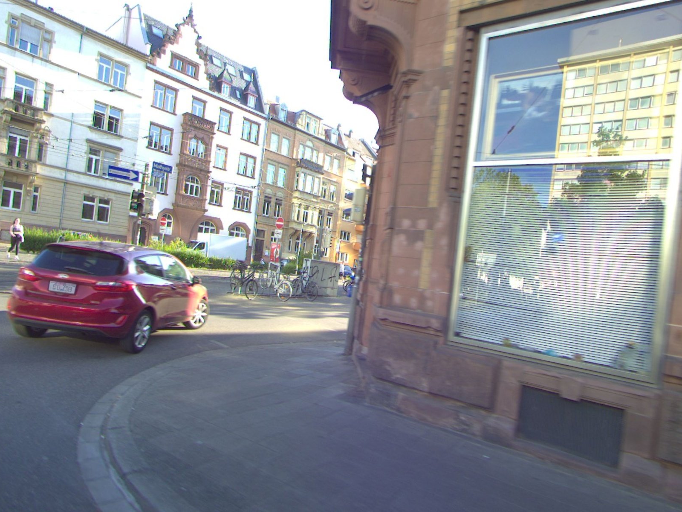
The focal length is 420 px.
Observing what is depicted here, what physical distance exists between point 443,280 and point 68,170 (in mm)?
39689

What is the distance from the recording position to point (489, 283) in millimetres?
4335

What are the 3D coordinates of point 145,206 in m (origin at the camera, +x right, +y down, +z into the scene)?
(-5.44, -1.33, 11.84)

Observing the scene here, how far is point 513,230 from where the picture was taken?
14.0ft

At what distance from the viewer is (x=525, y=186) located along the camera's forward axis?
14.2 feet

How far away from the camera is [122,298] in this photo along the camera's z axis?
5.46m

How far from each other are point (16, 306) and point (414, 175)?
16.5 ft

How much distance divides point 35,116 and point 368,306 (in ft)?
121

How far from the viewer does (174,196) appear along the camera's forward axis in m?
42.1

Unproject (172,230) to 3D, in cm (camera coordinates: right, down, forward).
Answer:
(-1681, -247, 4233)

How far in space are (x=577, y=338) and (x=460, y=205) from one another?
1618 millimetres

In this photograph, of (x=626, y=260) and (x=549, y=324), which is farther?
(x=549, y=324)

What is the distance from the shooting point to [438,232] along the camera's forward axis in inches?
170

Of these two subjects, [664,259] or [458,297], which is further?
[458,297]

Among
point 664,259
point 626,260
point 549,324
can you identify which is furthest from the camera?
point 549,324

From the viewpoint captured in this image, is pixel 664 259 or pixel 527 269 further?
pixel 527 269

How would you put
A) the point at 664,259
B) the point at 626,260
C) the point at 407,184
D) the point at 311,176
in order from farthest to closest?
the point at 311,176, the point at 407,184, the point at 626,260, the point at 664,259

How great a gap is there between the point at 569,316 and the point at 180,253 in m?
28.5

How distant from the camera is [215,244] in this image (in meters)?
40.6

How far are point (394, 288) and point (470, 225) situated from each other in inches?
40.2

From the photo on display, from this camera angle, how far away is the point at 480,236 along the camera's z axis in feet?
14.5

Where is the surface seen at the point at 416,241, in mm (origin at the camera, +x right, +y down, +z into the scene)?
(799, -148, 4466)

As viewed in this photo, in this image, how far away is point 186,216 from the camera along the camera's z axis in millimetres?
42653
